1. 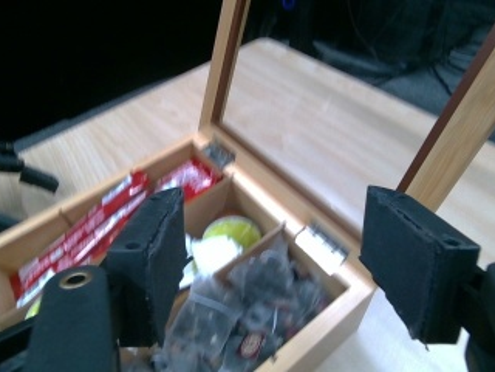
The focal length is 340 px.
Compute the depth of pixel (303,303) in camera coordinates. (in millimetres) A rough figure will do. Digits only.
242

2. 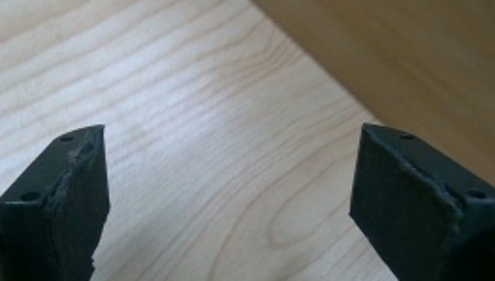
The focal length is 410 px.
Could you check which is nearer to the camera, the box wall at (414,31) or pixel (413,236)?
pixel (413,236)

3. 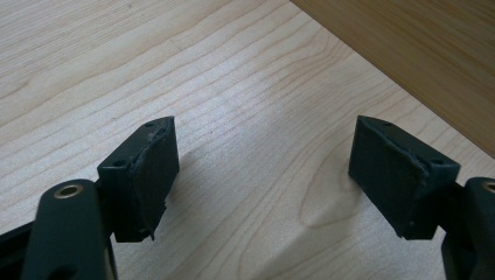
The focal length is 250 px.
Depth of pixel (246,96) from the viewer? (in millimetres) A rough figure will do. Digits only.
118

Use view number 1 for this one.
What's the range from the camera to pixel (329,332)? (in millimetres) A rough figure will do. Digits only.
212

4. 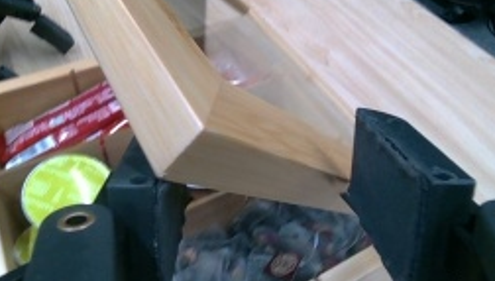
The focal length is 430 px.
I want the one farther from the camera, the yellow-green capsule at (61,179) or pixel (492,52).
pixel (492,52)

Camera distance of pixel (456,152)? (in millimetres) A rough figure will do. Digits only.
390

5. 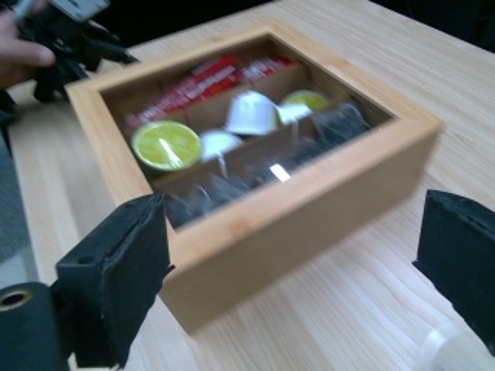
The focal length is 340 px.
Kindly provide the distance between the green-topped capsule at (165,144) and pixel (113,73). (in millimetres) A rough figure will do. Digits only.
110

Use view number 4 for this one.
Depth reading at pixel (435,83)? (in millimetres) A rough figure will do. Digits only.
445

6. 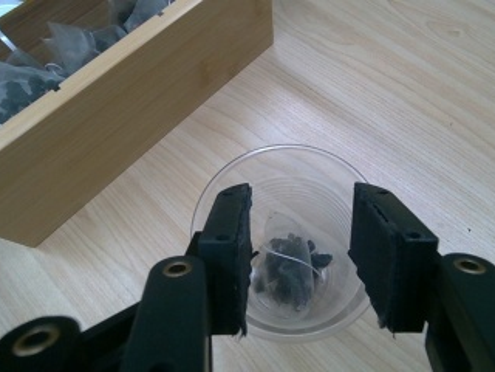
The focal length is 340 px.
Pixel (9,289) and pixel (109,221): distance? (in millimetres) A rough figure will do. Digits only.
69

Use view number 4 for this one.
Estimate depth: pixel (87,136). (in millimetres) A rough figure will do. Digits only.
287

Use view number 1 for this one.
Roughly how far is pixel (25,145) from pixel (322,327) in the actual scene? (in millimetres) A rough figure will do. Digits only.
1491

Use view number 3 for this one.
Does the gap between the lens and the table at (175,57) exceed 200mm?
No

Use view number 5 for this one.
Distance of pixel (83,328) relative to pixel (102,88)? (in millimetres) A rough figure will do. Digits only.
291

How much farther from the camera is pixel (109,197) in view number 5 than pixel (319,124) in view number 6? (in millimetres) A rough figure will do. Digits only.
97

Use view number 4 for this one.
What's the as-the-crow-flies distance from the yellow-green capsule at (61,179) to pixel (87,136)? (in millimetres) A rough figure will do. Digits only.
45

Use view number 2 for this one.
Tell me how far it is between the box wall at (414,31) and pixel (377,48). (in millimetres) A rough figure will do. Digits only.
14

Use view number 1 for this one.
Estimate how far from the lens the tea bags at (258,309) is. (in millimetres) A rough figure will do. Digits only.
238

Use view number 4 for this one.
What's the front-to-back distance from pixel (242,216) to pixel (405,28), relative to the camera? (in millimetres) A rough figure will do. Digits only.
227

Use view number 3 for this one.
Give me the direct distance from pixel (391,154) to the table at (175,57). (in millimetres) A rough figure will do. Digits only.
105

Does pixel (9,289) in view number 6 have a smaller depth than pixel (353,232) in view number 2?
No

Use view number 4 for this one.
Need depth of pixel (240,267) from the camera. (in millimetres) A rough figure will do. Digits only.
253

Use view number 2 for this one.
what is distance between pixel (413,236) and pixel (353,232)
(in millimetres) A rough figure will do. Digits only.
44

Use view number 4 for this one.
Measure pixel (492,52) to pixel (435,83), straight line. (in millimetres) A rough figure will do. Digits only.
1339

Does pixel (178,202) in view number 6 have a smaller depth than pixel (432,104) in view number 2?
No

